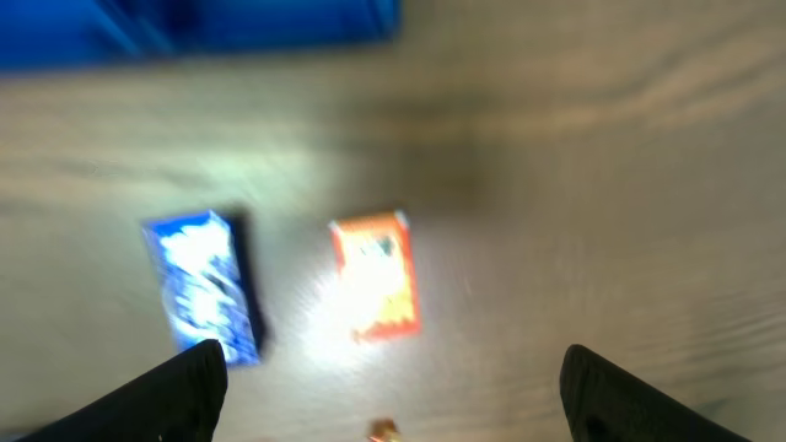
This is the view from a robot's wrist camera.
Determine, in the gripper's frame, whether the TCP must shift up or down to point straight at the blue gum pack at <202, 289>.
In the tool frame, pointing straight at the blue gum pack at <202, 289> requires the gripper to move down.
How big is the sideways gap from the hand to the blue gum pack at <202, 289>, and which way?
Best guess: 8.8 centimetres to the left.
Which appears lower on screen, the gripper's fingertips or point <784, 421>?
In the photo, point <784, 421> appears lower than the gripper's fingertips.
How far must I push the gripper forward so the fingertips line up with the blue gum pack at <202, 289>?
The blue gum pack at <202, 289> is 7.2 centimetres ahead.
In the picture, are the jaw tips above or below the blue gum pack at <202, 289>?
In the picture, the jaw tips are below the blue gum pack at <202, 289>.
